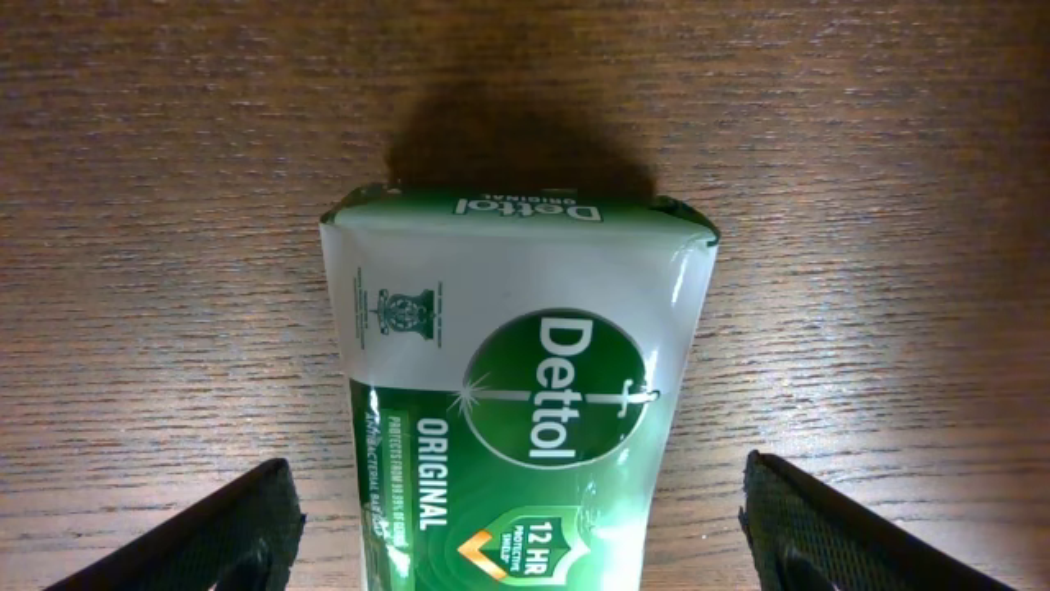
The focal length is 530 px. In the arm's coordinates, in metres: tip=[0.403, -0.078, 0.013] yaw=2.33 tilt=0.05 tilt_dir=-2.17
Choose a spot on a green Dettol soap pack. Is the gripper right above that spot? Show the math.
Green Dettol soap pack: at (515, 409)
Where the gripper would land: (521, 485)
Gap right in the picture ≈ -0.001 m
Gap up in the picture ≈ 0.021 m
Picture right, in the arm's axes = (cos(yaw), sin(yaw)) = (cos(2.33), sin(2.33)) = (-0.688, 0.725)
Picture up, in the arm's axes = (-sin(yaw), cos(yaw)) = (-0.725, -0.688)
Move = gap right * picture right + gap up * picture up = -0.001 * (-0.688, 0.725) + 0.021 * (-0.725, -0.688) = (-0.015, -0.015) m
Goal = tip + move = (0.403, -0.078) + (-0.015, -0.015) = (0.388, -0.093) m
Distance to move = sqrt((-0.015)^2 + (-0.015)^2) = 0.021 m
Lined up (within 0.02 m)? 0.021 >= 0.02, so no
